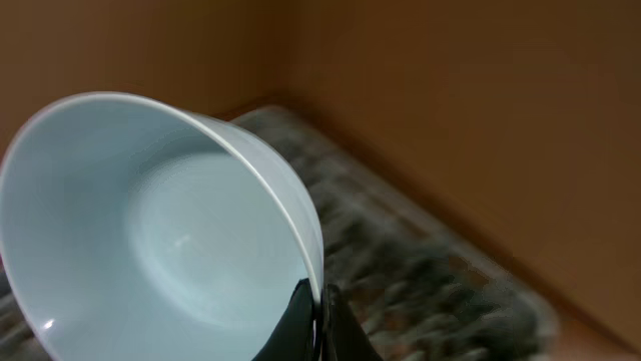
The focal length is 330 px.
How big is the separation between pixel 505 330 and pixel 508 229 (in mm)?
177

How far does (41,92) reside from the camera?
0.40 m

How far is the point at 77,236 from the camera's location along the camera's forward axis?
0.13m

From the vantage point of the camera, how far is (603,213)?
1.373 ft

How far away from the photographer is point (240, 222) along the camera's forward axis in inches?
5.48

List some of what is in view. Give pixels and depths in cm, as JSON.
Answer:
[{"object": "pale blue bowl", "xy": [151, 221], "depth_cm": 14.5}]

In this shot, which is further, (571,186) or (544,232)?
(544,232)

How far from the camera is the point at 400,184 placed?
1.739ft

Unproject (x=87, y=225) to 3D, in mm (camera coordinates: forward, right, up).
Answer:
(133, -95, -19)

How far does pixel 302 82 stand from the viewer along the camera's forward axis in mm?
633

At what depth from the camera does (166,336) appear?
0.437 ft

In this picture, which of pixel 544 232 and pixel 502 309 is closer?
pixel 502 309

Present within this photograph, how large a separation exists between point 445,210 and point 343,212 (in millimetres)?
195

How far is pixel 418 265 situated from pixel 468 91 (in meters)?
0.25

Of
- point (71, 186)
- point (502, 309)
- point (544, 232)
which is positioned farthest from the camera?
point (544, 232)

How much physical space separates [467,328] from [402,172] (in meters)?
0.27

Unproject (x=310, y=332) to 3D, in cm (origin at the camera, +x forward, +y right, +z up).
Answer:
(6.7, -0.1, -3.2)

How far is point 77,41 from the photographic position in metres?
0.40
